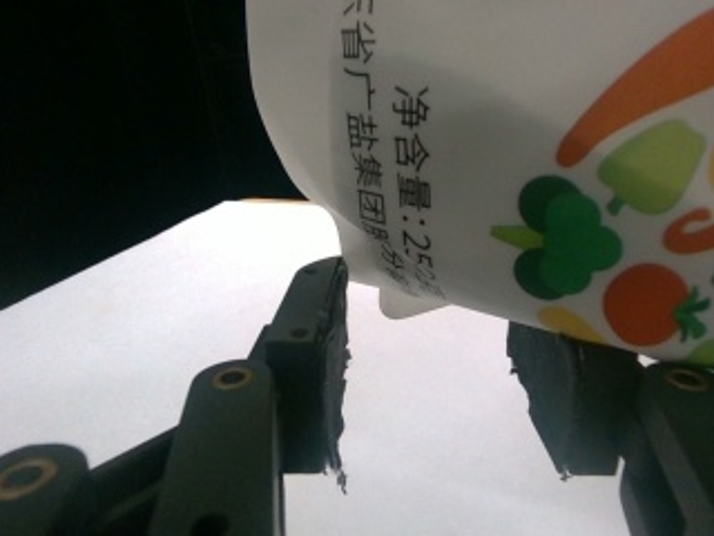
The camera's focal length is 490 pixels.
how far pixel (117, 275) from pixel (529, 438)
A: 0.358 metres
B: 0.211 metres
Answer: A
From the camera, how far is pixel (378, 387)?
A: 0.254 metres
B: 0.483 metres
C: 0.134 metres
Answer: A
Which is further into the scene, pixel (117, 275) or pixel (529, 438)?
A: pixel (117, 275)
B: pixel (529, 438)
Answer: A
Which has the lower depth value, pixel (105, 342) or pixel (603, 443)?
A: pixel (105, 342)
B: pixel (603, 443)
Answer: B
I'd like the distance from the camera to pixel (485, 351).
A: 0.270 metres
B: 0.582 metres
C: 0.125 metres
D: 0.058 metres
Answer: A
Compute the depth of pixel (697, 396) in camera coordinates.
A: 0.041 metres
B: 0.028 metres
C: 0.061 metres
D: 0.091 metres
Answer: C
Measure how far pixel (105, 342) and pixel (378, 387) are from each other.
A: 0.801 metres
B: 0.391 metres
C: 0.191 metres
Answer: C
